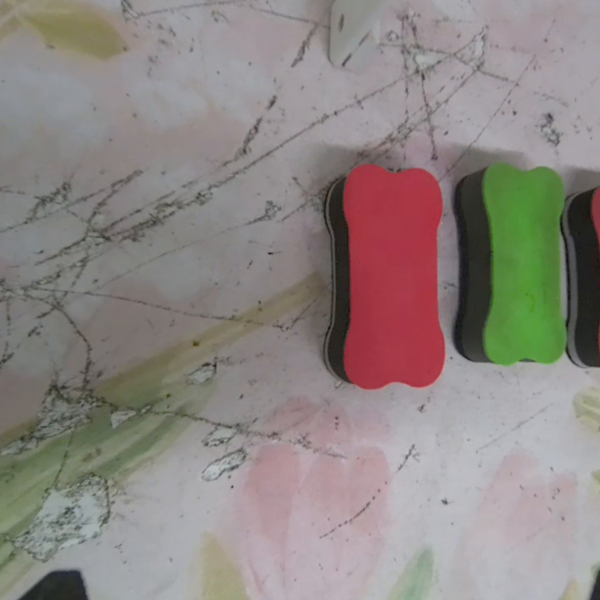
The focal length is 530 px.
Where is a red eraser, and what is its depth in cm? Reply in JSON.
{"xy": [383, 209], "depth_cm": 18.2}
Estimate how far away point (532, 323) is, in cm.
20.1
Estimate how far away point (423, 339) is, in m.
0.186
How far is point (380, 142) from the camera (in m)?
0.205
